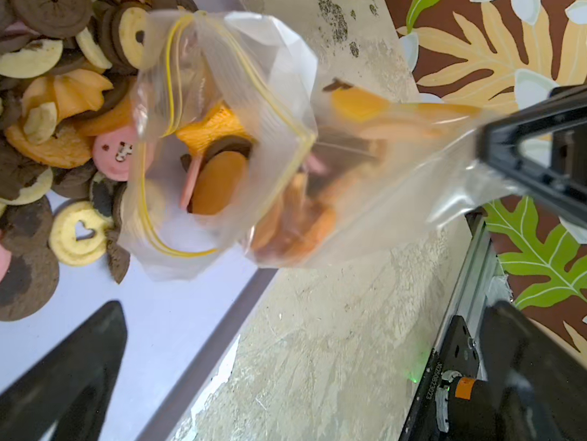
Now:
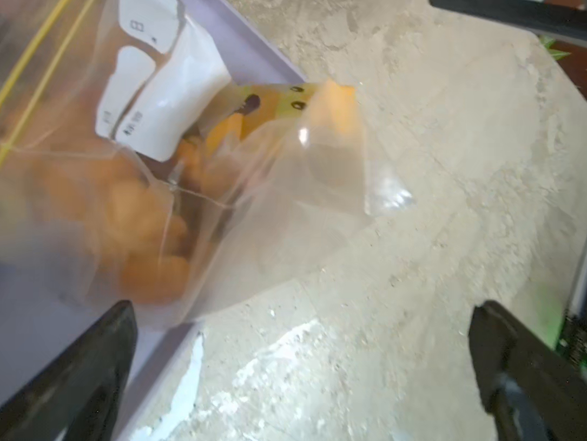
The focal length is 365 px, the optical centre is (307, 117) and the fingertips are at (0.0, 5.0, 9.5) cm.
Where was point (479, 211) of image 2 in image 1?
[396, 269]
